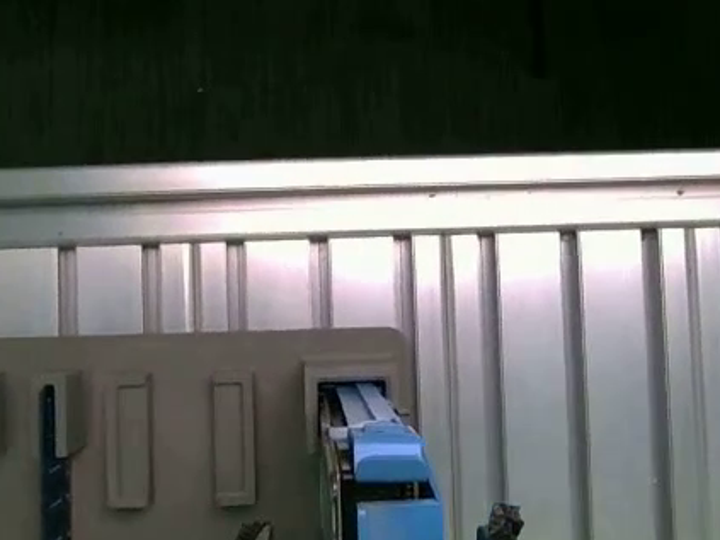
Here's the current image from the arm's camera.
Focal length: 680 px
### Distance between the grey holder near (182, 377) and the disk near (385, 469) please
about 0.167 metres

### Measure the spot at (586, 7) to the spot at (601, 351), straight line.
about 1.012 metres

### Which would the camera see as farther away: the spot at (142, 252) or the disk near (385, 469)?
the spot at (142, 252)

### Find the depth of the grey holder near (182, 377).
about 0.302 metres

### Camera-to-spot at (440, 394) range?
about 0.318 metres

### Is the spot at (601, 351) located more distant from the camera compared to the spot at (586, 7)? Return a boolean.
false

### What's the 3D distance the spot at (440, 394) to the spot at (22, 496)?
about 0.195 metres

